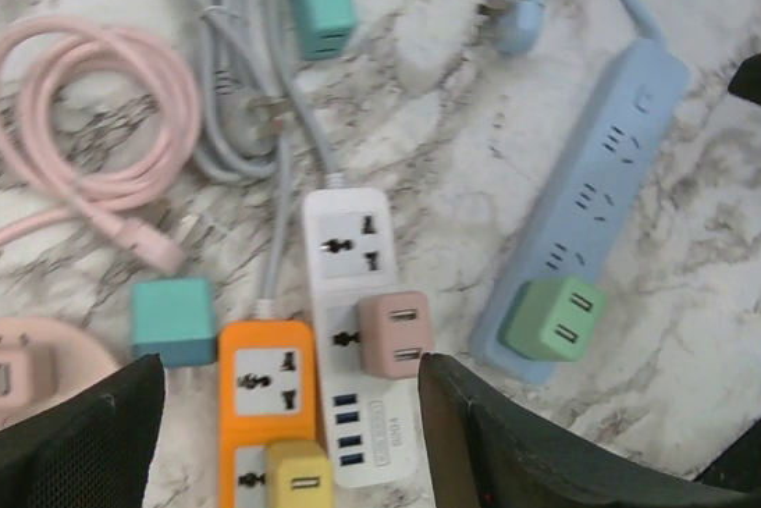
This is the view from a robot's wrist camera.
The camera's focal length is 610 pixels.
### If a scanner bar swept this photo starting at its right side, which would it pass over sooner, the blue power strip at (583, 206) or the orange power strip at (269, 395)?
the blue power strip

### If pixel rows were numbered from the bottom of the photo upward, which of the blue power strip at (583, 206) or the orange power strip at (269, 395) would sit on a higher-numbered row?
the blue power strip

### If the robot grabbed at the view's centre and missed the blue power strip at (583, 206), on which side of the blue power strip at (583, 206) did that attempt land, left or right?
left

